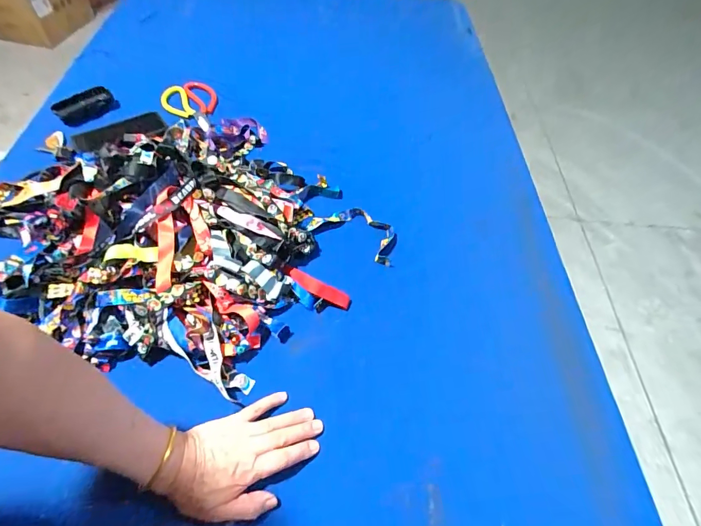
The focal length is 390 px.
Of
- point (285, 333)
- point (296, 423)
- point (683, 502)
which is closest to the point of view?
point (296, 423)

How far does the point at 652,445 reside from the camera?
1311 mm

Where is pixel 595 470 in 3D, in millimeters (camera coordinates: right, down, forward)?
(362, 306, 579)

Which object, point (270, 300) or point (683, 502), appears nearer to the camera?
point (270, 300)

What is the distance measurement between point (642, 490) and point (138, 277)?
77.5 cm

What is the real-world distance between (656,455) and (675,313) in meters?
0.663

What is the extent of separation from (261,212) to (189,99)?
1.407 ft

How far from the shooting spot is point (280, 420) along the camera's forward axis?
476 mm

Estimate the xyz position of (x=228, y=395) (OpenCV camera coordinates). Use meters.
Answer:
(-0.155, 0.168, 0.497)

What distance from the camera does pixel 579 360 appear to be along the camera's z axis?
0.692m

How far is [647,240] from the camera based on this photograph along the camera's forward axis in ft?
5.972

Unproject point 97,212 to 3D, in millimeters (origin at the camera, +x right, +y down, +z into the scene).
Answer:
(-373, -75, 576)

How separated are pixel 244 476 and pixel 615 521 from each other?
499mm

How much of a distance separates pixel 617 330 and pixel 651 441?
1.557ft

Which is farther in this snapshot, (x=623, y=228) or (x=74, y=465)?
(x=623, y=228)

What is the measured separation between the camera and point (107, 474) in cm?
50.8

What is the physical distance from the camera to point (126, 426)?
37.0 cm

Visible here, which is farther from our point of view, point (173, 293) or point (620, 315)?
point (620, 315)

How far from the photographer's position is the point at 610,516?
535 mm

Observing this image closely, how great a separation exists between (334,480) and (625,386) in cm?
132.6

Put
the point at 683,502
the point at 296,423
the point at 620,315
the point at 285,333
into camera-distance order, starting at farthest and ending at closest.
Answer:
the point at 620,315 > the point at 683,502 > the point at 285,333 > the point at 296,423

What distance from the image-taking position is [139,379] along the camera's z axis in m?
0.515

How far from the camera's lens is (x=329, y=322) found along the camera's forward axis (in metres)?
0.613
